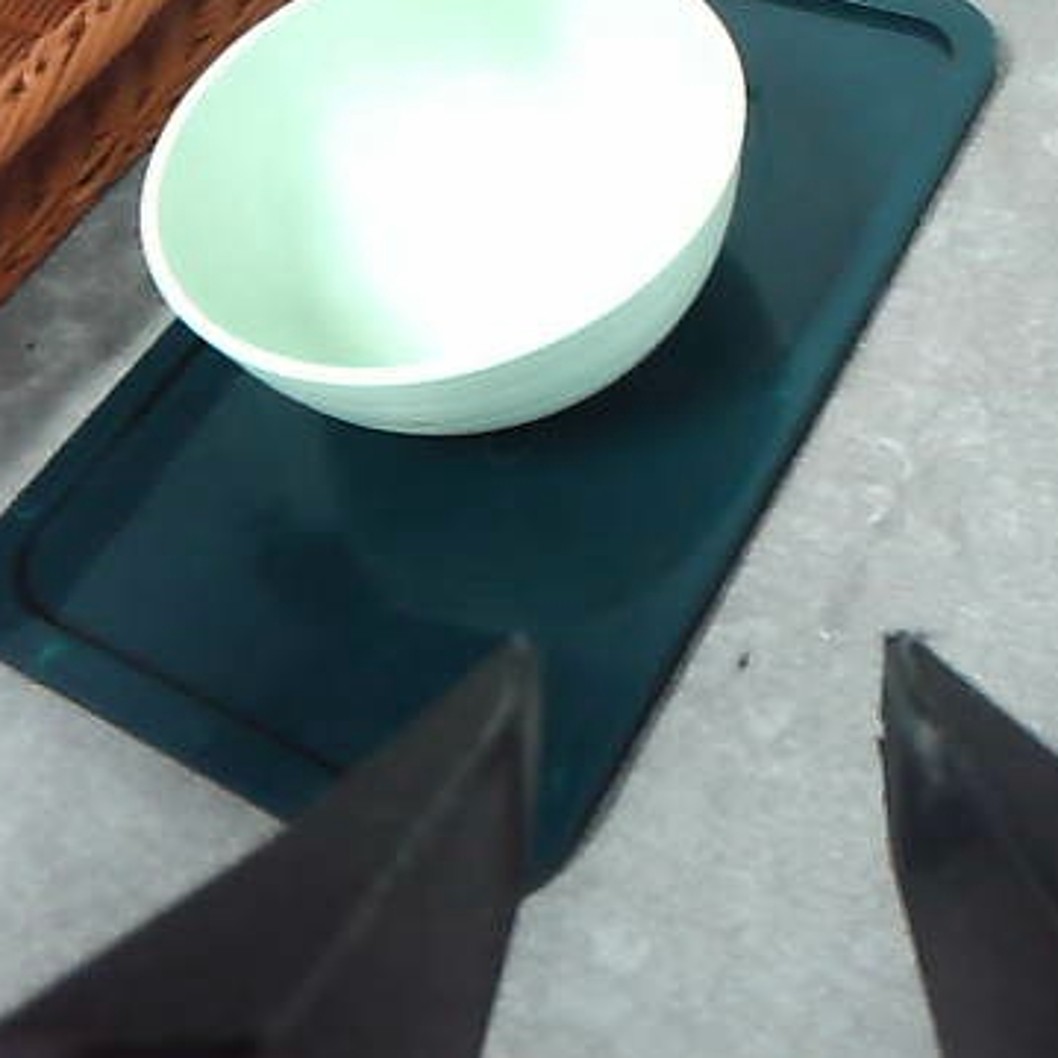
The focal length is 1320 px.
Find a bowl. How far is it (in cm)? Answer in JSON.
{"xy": [439, 192], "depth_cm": 34.2}
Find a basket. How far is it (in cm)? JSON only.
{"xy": [22, 74], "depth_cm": 32.9}
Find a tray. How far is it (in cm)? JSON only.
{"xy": [245, 574], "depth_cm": 30.2}
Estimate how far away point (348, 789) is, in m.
0.10
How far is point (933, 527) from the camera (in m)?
0.29
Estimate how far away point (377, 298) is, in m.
0.33
